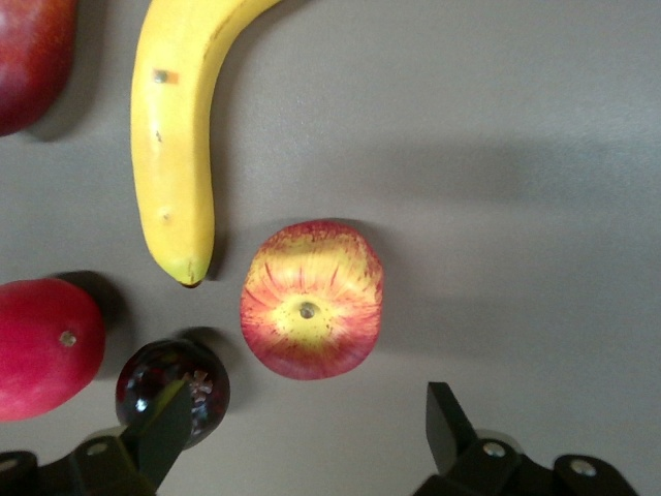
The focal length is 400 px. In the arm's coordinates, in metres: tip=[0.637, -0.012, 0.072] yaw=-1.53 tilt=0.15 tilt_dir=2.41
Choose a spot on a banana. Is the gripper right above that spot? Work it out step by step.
Banana: pixel (187, 36)
Going straight down, the gripper lands at: (314, 384)
Error right in the image ≈ -0.055 m
Error up in the image ≈ 0.153 m
Image right, in the arm's axes = (cos(yaw), sin(yaw)) = (cos(-1.53), sin(-1.53)) = (0.041, -0.999)
Image up, in the arm's axes = (-sin(yaw), cos(yaw)) = (0.999, 0.041)
Move = error right * image right + error up * image up = -0.055 * (0.041, -0.999) + 0.153 * (0.999, 0.041) = (0.151, 0.061) m
Target = tip + move = (0.637, -0.012) + (0.151, 0.061) = (0.788, 0.049) m
Distance to move = sqrt(0.151^2 + 0.061^2) = 0.163 m
Lined up (within 0.02 m)? 0.163 >= 0.02, so no
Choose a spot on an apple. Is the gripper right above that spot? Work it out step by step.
Apple: pixel (313, 286)
Going straight down, the gripper lands at: (314, 384)
Error right in the image ≈ 0.002 m
Error up in the image ≈ 0.047 m
Image right, in the arm's axes = (cos(yaw), sin(yaw)) = (cos(-1.53), sin(-1.53)) = (0.041, -0.999)
Image up, in the arm's axes = (-sin(yaw), cos(yaw)) = (0.999, 0.041)
Move = error right * image right + error up * image up = 0.002 * (0.041, -0.999) + 0.047 * (0.999, 0.041) = (0.047, 0.000) m
Target = tip + move = (0.637, -0.012) + (0.047, 0.000) = (0.684, -0.012) m
Distance to move = sqrt(0.047^2 + 0.000^2) = 0.047 m
Lined up (within 0.02 m)? 0.047 >= 0.02, so no
